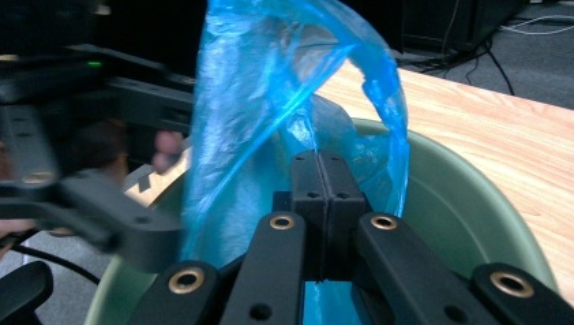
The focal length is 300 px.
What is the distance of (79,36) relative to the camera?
149 mm

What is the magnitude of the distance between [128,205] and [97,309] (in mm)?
105

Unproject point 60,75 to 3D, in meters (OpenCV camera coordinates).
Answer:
(-0.101, -0.039, 0.131)

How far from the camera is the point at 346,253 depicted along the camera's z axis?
8.2cm

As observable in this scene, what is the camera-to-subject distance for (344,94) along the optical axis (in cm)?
57.5

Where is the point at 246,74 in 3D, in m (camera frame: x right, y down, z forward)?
(-0.016, -0.035, 0.116)

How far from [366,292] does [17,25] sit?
0.546 ft

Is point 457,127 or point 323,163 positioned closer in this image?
point 323,163

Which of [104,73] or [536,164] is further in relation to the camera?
[536,164]

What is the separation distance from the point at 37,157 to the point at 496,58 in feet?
6.12

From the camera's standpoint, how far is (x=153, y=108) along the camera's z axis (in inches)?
5.84

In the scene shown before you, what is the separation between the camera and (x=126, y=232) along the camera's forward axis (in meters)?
0.08

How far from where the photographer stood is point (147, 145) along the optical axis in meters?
0.17

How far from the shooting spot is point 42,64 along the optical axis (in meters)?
0.13

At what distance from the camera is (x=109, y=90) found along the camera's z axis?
145 millimetres

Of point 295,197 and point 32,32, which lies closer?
point 295,197

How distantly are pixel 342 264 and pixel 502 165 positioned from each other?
1.269ft

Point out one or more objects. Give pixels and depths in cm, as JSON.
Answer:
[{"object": "blue bag", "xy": [270, 86], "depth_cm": 11.8}]
